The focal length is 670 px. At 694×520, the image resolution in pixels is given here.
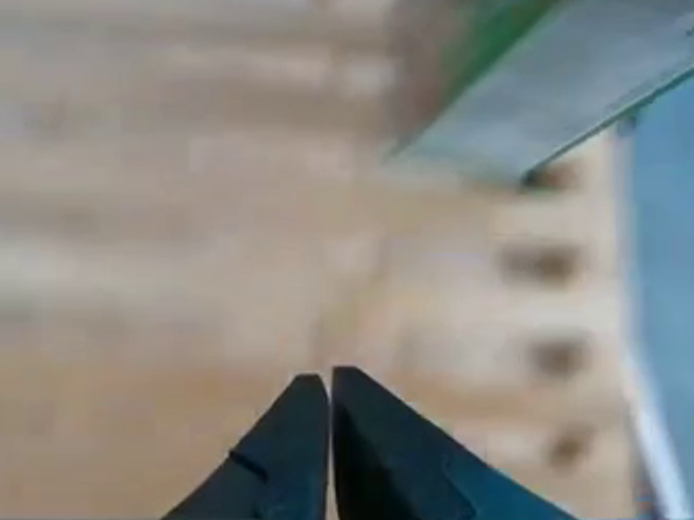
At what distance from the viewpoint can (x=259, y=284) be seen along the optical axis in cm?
19.2

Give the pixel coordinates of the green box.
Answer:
(628, 9)

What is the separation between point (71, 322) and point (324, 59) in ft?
0.41

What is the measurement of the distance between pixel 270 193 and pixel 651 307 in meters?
1.35

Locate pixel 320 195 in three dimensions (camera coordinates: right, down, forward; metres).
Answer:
(-0.008, -0.018, 0.191)

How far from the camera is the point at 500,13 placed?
157 millimetres

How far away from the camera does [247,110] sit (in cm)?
19.3

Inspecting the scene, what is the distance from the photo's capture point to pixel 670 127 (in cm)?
150.4

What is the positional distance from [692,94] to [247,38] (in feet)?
5.17

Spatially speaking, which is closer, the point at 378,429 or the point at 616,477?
the point at 378,429

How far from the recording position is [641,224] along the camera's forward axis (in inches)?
56.11

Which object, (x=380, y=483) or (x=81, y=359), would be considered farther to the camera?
(x=81, y=359)

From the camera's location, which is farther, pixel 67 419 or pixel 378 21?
pixel 67 419

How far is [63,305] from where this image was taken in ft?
0.75

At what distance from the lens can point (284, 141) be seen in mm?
193

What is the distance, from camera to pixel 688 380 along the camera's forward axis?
1376mm

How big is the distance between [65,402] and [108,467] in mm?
28

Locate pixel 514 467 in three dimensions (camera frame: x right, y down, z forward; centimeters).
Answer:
(4.7, 5.9, 19.6)
